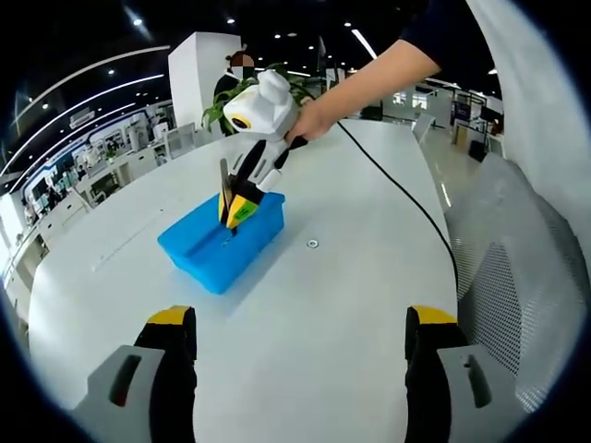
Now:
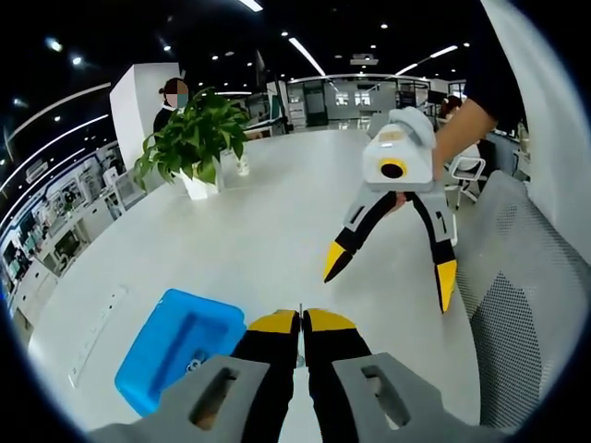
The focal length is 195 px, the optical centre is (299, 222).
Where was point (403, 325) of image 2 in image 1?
[397, 243]
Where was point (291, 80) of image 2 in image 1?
[351, 70]
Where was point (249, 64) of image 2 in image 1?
[311, 47]
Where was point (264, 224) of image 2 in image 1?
[309, 172]
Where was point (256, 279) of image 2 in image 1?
[296, 199]
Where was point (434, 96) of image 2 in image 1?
[487, 113]
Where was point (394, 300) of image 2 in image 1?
[395, 228]
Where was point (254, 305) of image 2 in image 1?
[291, 211]
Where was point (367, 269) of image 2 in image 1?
[380, 207]
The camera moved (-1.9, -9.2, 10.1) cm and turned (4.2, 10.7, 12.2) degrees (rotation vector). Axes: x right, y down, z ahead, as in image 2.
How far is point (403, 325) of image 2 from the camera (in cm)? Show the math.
Same point in image 1: (397, 243)
Lens distortion: too large to triangulate
Depth ~ 17.5 cm
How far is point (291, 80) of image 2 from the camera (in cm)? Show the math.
Same point in image 1: (351, 70)
Lens distortion: too large to triangulate
Depth ~ 481.8 cm
